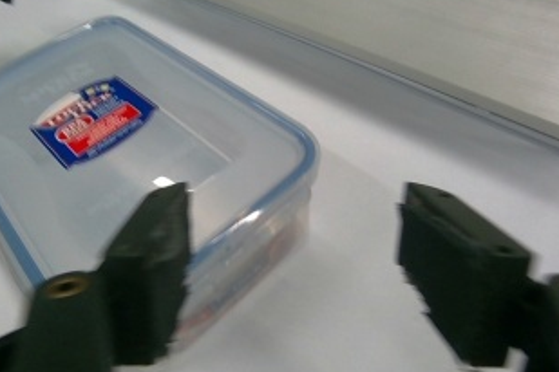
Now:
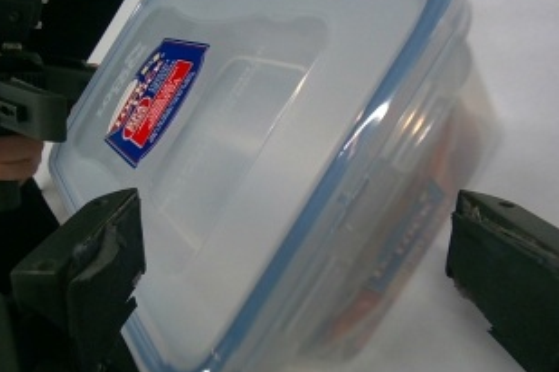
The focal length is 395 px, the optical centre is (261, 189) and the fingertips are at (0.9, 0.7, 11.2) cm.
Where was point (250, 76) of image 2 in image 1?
[189, 148]
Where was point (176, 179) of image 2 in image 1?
[109, 194]
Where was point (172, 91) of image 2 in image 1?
[117, 124]
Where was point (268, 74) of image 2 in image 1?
[203, 153]
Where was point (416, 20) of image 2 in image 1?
[292, 170]
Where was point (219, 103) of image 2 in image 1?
[159, 155]
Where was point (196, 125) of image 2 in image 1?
[135, 162]
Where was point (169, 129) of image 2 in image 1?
[109, 153]
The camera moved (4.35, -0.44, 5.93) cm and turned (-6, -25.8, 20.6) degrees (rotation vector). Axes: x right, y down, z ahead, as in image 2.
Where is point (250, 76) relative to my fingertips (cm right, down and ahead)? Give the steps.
In image 1: (189, 148)
Lens distortion: small
Corrected for the turn = (189, 148) rotated by (6, 25.8, -20.6) degrees = (349, 101)
Disparity in x = 349 - 250 = 99 px
Pixels from centre = 349 - 261 = 88 px
Depth = (focal length * move right - pixels from centre * move ahead) / disparity = (395 * 4.35 - 88 * 5.93) / 99 = (1718.25 - 521.84) / 99 = 1196.41 / 99 = 12.1 cm
Right of the camera = (x - centre x) * depth / focal length = (250 - 261) * 12.1 / 395 = -0.3 cm
Down from the camera = (y - centre y) * depth / focal length = (76 - 189) * 12.1 / 395 = -3.5 cm
Offset = (right, down, depth) - fingertips = (-0.3, -3.5, 12.1) - (0.9, 0.7, 11.2) = (-1.2, -4.2, 0.9) cm
Between the fingers? no
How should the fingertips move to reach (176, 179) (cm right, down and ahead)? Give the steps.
In image 1: (109, 194)
Lens distortion: small
Corrected for the turn = (109, 194) rotated by (6, 25.8, -20.6) degrees = (294, 173)
Disparity in x = 294 - 176 = 118 px
Pixels from centre = 294 - 261 = 33 px
Depth = (focal length * move right - pixels from centre * move ahead) / disparity = (395 * 4.35 - 33 * 5.93) / 118 = (1718.25 - 195.69) / 118 = 1522.56 / 118 = 12.9 cm
Right of the camera = (x - centre x) * depth / focal length = (176 - 261) * 12.9 / 395 = -2.8 cm
Down from the camera = (y - centre y) * depth / focal length = (179 - 189) * 12.9 / 395 = -0.3 cm
Offset = (right, down, depth) - fingertips = (-2.8, -0.3, 12.9) - (0.9, 0.7, 11.2) = (-3.7, -1.0, 1.7) cm
Between the fingers? no
